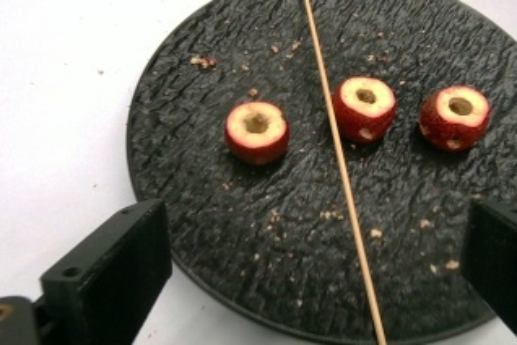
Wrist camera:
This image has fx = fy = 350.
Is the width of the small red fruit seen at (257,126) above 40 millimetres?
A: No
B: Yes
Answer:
A
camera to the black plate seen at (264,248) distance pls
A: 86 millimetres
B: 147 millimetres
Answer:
B
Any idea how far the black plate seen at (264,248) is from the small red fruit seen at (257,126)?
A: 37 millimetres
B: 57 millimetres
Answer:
B
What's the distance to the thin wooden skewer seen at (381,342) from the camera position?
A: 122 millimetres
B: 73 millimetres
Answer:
A
